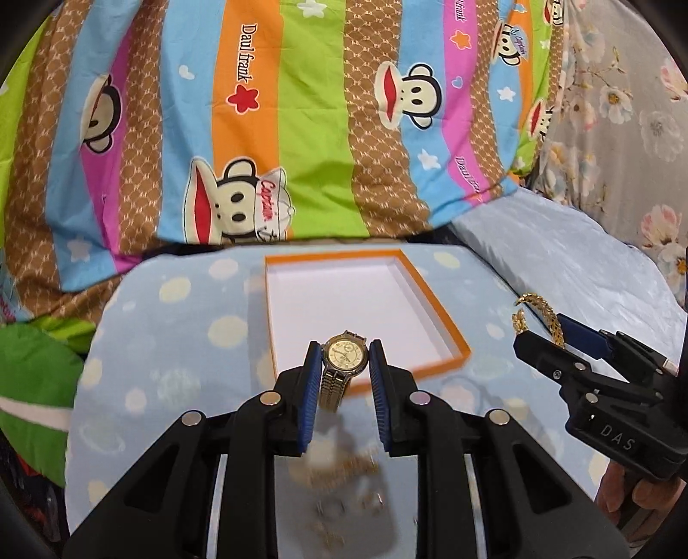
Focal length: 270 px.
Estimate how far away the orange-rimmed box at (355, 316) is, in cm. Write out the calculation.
Actual size ≈ 21.7 cm
Endpoints: (268, 320), (446, 312)
Apparent size = sqrt((446 - 268)^2 + (320 - 312)^2) = 178 px
Depth = focal length * actual size / apparent size = 270 * 21.7 / 178 = 32.9 cm
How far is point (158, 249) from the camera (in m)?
0.42
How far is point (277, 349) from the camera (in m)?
0.27
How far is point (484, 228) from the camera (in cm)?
49.6
